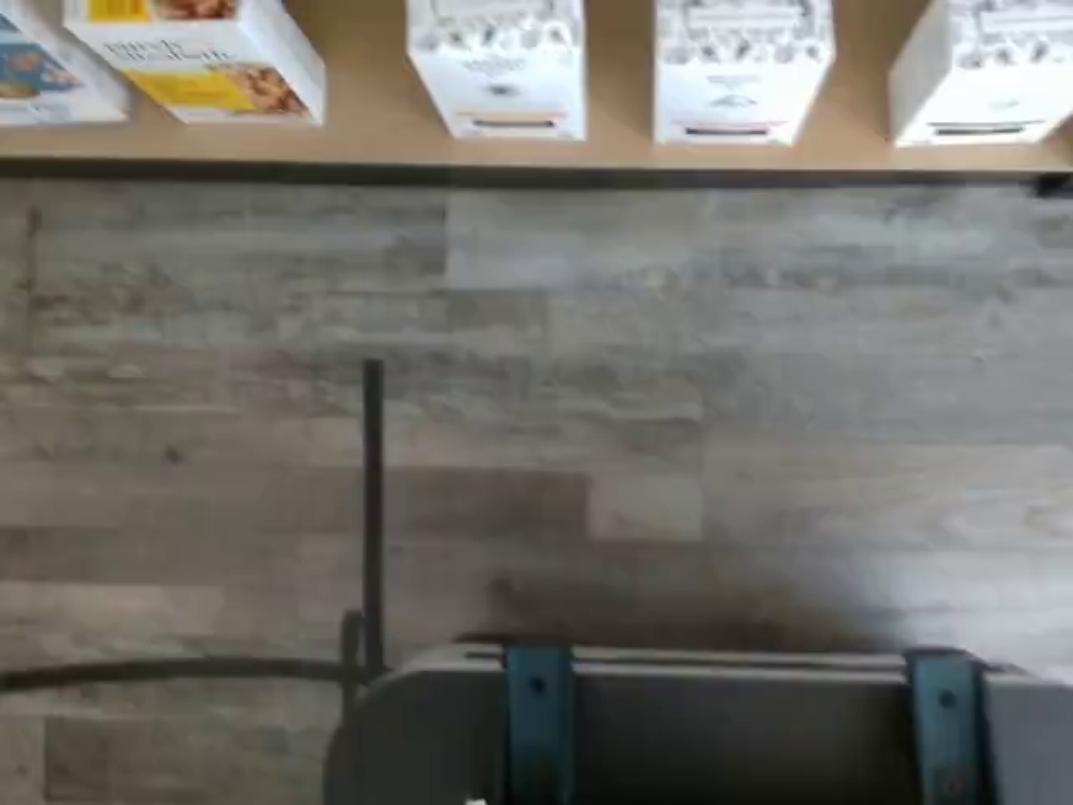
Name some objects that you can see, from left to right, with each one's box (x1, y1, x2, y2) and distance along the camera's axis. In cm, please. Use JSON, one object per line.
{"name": "white cardboard box", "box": [0, 0, 129, 126], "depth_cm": 84.1}
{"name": "white cardboard box", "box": [65, 0, 325, 124], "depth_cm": 78.3}
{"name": "white cardboard box", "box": [407, 0, 587, 141], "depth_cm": 75.3}
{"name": "white cardboard box", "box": [654, 0, 835, 144], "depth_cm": 72.0}
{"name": "white cardboard box", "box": [889, 0, 1073, 146], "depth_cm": 70.9}

